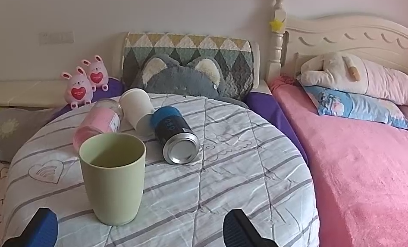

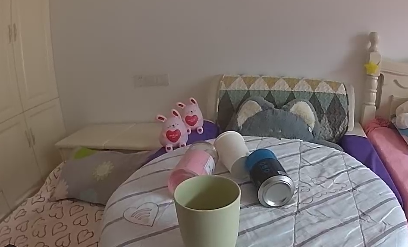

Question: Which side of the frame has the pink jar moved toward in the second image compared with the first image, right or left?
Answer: Right.

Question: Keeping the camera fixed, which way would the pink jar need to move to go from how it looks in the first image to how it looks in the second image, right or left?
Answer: Right.

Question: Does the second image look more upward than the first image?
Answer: Yes.

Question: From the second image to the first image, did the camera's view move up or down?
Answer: Down.

